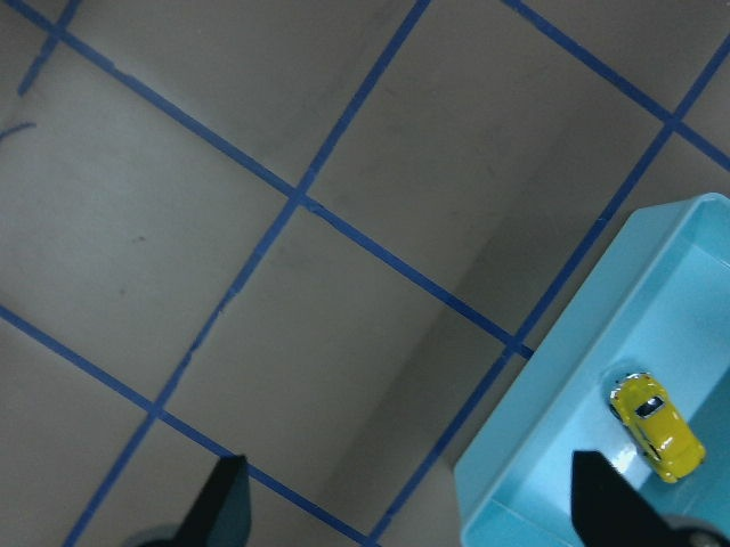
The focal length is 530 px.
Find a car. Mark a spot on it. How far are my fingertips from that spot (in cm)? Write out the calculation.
Where the fingertips would meet: pixel (407, 467), depth ~ 16.0 cm
Car: pixel (640, 401), depth ~ 45.9 cm
Ahead = object depth - fingertip depth = 45.9 - 16.0 = 29.9 cm
Right of the fingertips ~ 22.4 cm
Down from the fingertips ~ 5.5 cm
Straight-line distance = sqrt(ahead**2 + right**2 + down**2) = sqrt(29.9**2 + 22.4**2 + 5.5**2) = 37.8 cm
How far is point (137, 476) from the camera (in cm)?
50.7
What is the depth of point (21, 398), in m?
0.497
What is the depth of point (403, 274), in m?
0.481
